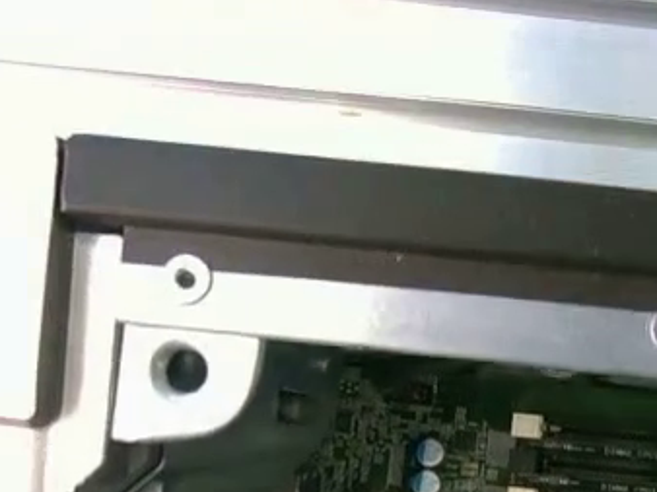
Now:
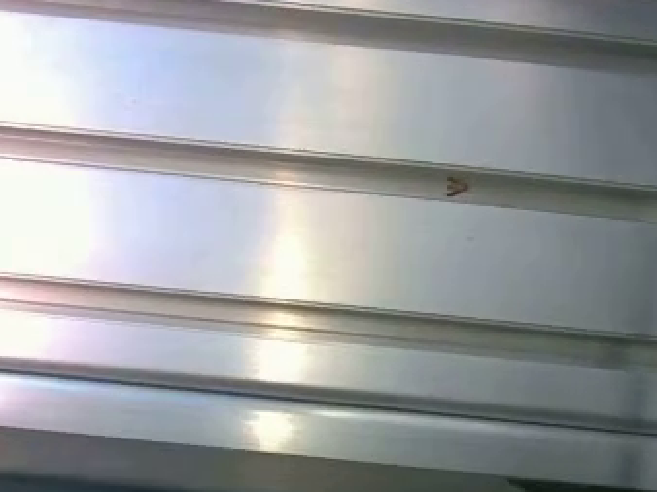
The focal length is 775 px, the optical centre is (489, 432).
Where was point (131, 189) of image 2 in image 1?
[492, 145]
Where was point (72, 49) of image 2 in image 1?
[446, 27]
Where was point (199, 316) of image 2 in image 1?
hidden
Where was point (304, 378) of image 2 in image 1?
hidden
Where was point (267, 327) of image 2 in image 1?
hidden
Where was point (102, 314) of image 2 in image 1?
hidden
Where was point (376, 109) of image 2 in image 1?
out of view
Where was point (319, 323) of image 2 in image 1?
hidden
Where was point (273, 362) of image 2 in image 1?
hidden
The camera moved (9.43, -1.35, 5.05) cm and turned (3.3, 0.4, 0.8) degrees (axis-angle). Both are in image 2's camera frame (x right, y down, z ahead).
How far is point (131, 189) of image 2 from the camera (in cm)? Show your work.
In image 1: (492, 145)
Lens distortion: small
Corrected for the turn = (492, 145) rotated by (-3.3, -0.4, -0.8) degrees = (483, 195)
Disparity in x = 483 - 131 = 352 px
Pixels from centre = 483 - 489 = -6 px
Depth = (focal length * move right - pixels from centre * move ahead) / disparity = (775 * 9.43 - (-6) * 5.05) / 352 = (7308.25 - (-30.3)) / 352 = 7338.55 / 352 = 20.8 cm
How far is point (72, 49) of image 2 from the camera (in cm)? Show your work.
In image 1: (446, 27)
Lens distortion: small
Corrected for the turn = (446, 27) rotated by (-3.3, -0.4, -0.8) degrees = (437, 83)
Disparity in x = 437 - 72 = 365 px
Pixels from centre = 437 - 489 = -52 px
Depth = (focal length * move right - pixels from centre * move ahead) / disparity = (775 * 9.43 - (-52) * 5.05) / 365 = (7308.25 - (-262.6)) / 365 = 7570.85 / 365 = 20.7 cm
